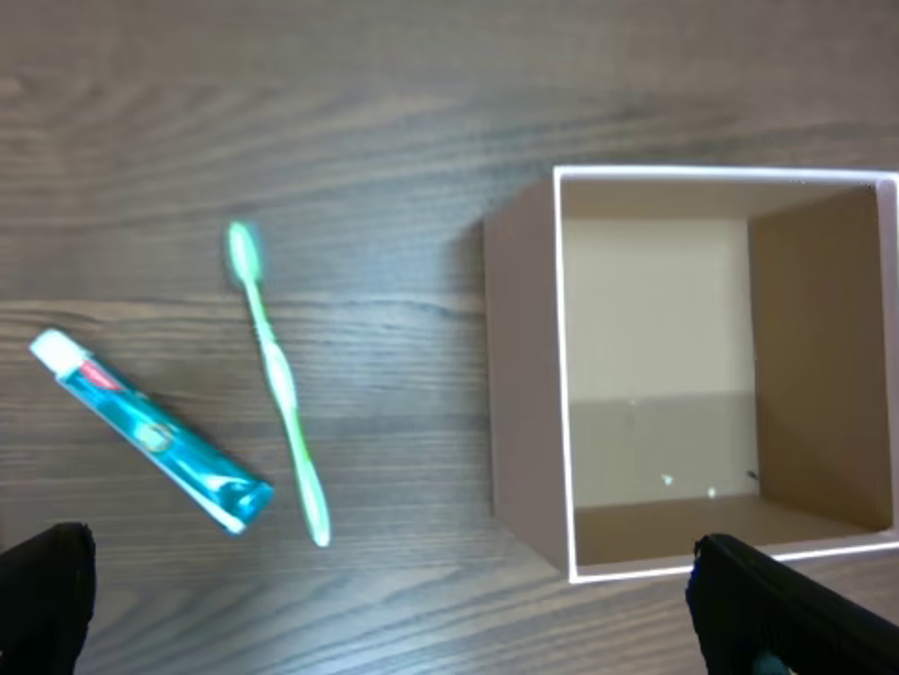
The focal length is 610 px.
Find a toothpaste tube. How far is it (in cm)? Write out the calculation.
Position in the image: (227, 490)
Endpoints: (36, 337), (257, 514)
Size in the image = sqrt((257 - 36)^2 + (514 - 337)^2) = 283 px
Real size: about 14.9 cm
Depth = focal length * real size / size in the image = 610 * 14.9 / 283 = 32.1 cm
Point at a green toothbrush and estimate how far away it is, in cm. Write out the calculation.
Position in the image: (242, 244)
Endpoints: (235, 222), (321, 546)
Size in the image = sqrt((321 - 235)^2 + (546 - 222)^2) = 335 px
Real size: about 18.7 cm
Depth = focal length * real size / size in the image = 610 * 18.7 / 335 = 34.1 cm
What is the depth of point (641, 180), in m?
0.286
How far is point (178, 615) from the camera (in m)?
0.338
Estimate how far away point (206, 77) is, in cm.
34.7
